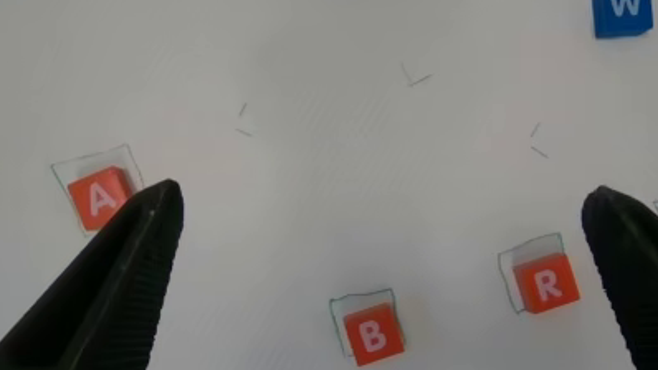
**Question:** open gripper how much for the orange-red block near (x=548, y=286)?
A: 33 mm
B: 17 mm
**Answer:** A

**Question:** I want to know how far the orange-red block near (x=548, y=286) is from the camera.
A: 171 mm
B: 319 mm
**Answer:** B

